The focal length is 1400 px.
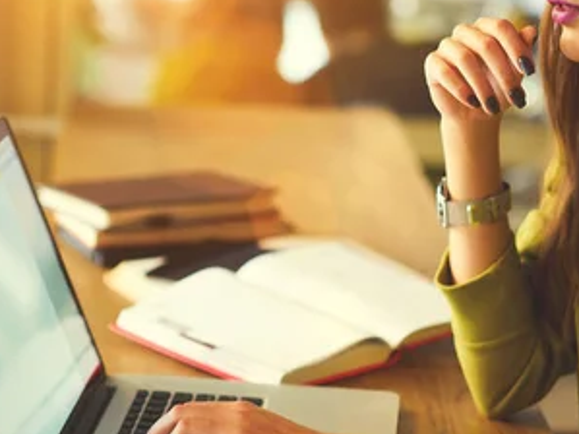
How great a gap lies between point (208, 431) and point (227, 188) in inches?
35.1

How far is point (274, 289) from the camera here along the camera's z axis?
1600 millimetres

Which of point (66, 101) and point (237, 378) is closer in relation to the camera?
point (237, 378)

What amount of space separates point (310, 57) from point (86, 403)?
129 inches

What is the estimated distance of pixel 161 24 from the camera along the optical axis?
187 inches

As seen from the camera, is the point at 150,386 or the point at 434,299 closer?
the point at 150,386

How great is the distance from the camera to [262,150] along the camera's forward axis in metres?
2.61

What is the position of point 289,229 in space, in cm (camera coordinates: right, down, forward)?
(0, 2, 197)

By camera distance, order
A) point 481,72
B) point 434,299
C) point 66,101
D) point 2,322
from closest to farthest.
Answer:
point 2,322 → point 481,72 → point 434,299 → point 66,101

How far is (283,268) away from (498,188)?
36 cm

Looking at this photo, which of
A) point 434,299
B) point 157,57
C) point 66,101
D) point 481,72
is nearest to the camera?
point 481,72

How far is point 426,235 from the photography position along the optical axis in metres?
2.01

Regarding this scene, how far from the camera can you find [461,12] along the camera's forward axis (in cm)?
496

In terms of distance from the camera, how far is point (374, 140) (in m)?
2.79

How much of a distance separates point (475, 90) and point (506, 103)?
34 millimetres

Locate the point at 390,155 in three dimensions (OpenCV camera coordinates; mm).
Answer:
(190, -115, 2644)

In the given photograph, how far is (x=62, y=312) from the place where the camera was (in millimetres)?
1248

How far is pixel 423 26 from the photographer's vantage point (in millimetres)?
4839

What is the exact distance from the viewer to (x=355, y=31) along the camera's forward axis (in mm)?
4620

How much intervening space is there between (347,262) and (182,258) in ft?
0.71

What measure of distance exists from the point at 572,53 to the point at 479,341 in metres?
0.30

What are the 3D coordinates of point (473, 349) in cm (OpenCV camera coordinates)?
(17, 12, 130)

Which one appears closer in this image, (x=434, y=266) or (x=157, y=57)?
(x=434, y=266)
